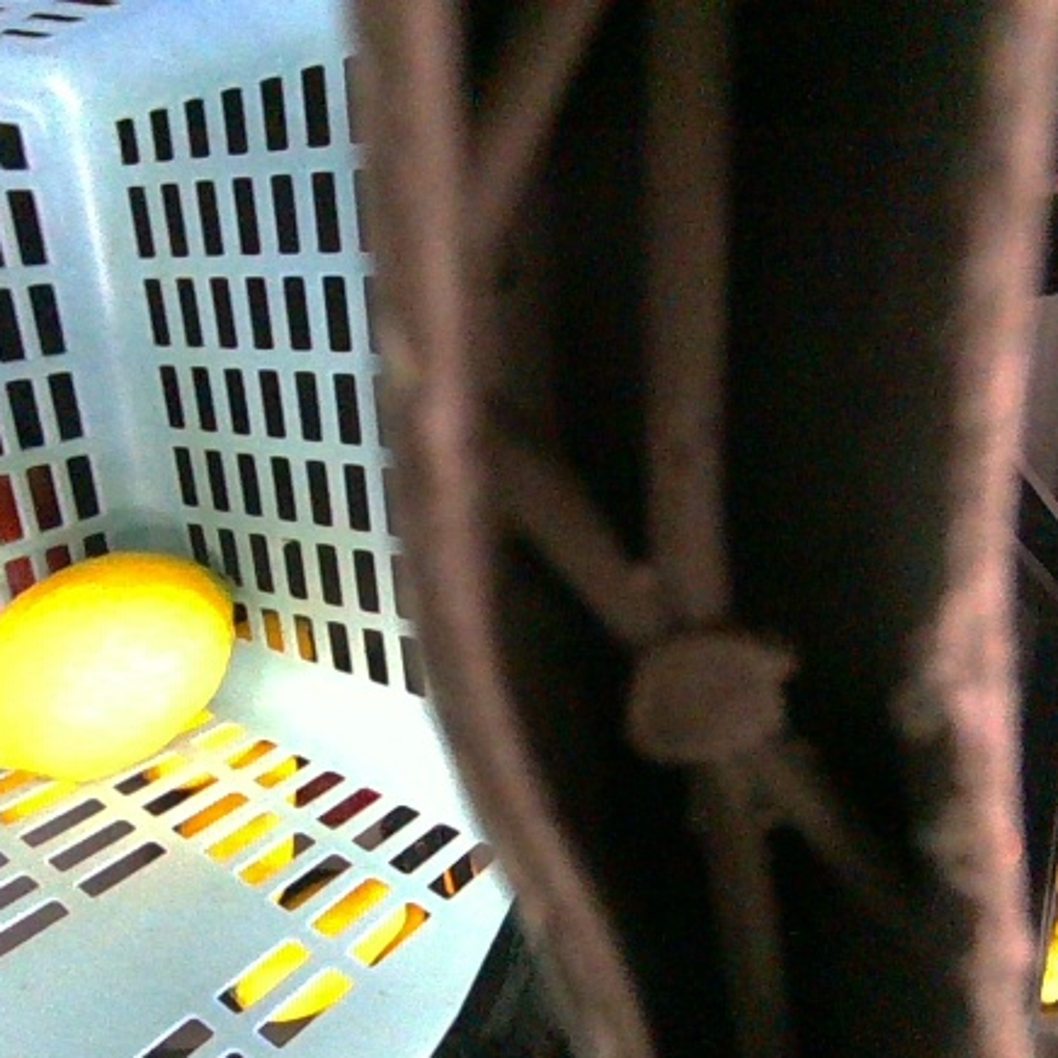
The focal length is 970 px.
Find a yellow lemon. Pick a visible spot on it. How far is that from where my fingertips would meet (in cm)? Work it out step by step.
Where the fingertips would meet: at (623, 799), depth ≈ 10.2 cm
Yellow lemon: at (98, 658), depth ≈ 28.0 cm
Forward = object depth − fingertip depth = 28.0 − 10.2 = 17.8 cm
Right of the fingertips ≈ -13.7 cm
Down from the fingertips ≈ -0.3 cm
Straight-line distance = √(forward² + right² + down²) = √(17.8² + (-13.7)² + (-0.3)²) = 22.5 cm
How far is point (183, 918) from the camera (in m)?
0.24
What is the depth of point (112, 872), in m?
0.26
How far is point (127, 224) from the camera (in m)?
0.28
